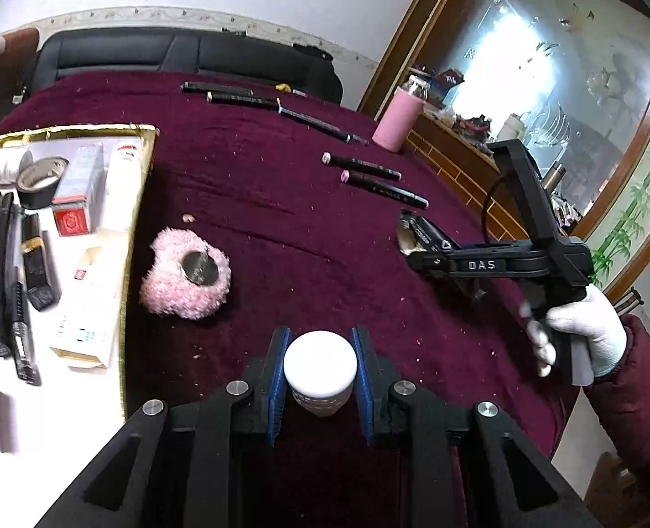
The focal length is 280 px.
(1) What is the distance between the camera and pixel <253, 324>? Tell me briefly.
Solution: Somewhere near 16.0 cm.
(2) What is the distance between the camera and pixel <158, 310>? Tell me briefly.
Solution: Somewhere near 12.5 cm.
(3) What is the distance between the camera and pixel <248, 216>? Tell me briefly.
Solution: Somewhere near 22.5 cm.
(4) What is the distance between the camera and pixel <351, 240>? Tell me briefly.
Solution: Somewhere near 26.3 cm.
